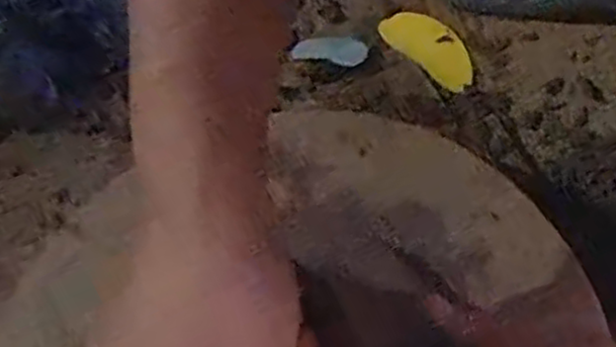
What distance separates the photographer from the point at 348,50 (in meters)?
0.676

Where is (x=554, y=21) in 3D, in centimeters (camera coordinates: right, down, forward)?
(22.7, -14.1, 65.7)

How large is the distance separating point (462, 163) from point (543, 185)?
9.3 cm

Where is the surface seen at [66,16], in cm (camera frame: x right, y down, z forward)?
(-21.8, -14.4, 70.6)

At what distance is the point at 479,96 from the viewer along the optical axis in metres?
0.638

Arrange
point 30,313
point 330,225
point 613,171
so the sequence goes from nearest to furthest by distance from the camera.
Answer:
point 330,225 < point 613,171 < point 30,313

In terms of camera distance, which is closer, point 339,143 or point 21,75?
point 339,143

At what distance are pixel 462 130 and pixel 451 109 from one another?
0.023 meters

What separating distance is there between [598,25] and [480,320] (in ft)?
1.105

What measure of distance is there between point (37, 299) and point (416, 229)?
34.9cm

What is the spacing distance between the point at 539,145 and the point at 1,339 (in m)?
0.477

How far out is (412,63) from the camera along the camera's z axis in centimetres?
66.5

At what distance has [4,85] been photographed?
0.700m

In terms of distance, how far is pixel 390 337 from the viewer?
1.502 ft

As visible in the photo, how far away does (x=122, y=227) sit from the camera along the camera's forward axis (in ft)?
2.273

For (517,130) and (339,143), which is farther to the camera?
(517,130)

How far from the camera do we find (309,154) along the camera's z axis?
0.528m

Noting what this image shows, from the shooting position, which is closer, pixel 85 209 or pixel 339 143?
pixel 339 143

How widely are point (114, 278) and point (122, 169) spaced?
0.317 feet

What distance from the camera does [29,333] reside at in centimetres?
65.9

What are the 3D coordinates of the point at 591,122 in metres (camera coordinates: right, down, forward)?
(0.245, -0.044, 0.615)

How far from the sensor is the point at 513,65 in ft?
2.138

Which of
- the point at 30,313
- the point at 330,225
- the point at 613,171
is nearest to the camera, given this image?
the point at 330,225
